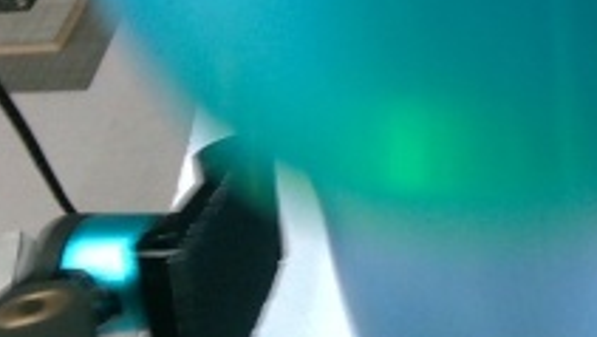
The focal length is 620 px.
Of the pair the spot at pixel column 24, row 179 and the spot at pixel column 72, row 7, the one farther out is the spot at pixel column 72, row 7.
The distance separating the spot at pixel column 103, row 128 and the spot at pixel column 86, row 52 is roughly 31 cm.
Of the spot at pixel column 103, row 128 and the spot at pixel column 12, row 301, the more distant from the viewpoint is the spot at pixel column 103, row 128.
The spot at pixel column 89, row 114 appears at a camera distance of 155 cm.
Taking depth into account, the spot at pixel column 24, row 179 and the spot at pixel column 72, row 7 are 60 cm apart.
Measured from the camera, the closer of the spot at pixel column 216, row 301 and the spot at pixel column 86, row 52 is the spot at pixel column 216, row 301.
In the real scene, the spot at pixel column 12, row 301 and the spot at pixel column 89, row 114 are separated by 156 cm, point to point.
